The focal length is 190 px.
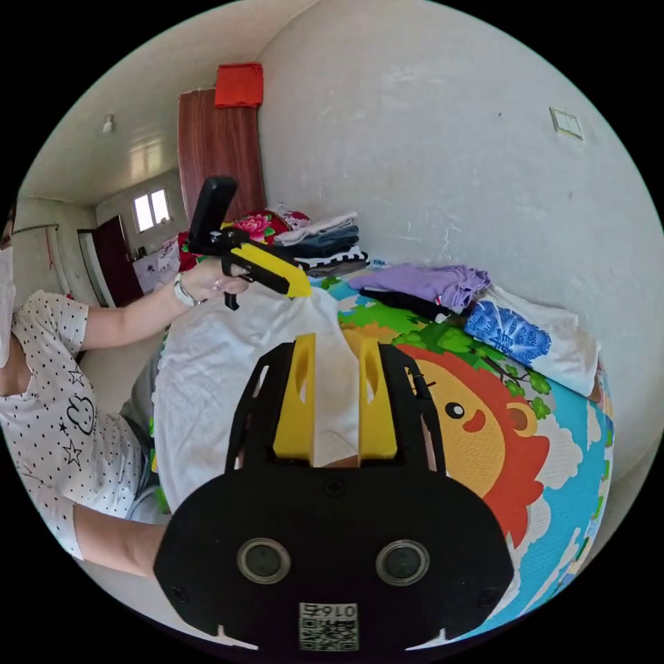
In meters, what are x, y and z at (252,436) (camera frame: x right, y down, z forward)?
(-0.030, 0.036, 0.062)

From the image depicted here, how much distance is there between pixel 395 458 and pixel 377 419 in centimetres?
1.6

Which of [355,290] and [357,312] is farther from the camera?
[355,290]

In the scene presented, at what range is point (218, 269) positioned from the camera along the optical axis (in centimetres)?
23.0

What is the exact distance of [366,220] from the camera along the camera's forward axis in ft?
3.583

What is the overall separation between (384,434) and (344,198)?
4.727ft

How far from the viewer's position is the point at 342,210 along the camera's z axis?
118.8 centimetres

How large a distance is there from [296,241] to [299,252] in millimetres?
66

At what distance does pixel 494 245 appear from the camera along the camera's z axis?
2.035 feet

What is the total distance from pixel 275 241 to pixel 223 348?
2.740ft

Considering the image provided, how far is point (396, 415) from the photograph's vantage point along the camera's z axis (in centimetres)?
7.0

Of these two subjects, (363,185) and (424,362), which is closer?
(424,362)

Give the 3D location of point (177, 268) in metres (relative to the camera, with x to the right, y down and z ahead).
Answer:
(-1.007, -0.435, 0.964)

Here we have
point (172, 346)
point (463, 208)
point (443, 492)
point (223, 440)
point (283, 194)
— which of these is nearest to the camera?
point (443, 492)

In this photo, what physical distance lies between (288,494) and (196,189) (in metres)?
2.419

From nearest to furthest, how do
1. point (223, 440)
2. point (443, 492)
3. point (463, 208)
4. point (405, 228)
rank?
point (443, 492) < point (223, 440) < point (463, 208) < point (405, 228)

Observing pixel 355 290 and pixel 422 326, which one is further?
pixel 355 290

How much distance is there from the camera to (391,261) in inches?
43.43

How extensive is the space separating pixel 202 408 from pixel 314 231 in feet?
2.807

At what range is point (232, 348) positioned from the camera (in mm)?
509

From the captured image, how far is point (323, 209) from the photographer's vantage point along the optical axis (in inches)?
51.95

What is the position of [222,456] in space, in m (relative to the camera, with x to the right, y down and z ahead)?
(-0.185, 0.198, 0.254)

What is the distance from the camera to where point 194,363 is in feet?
1.516
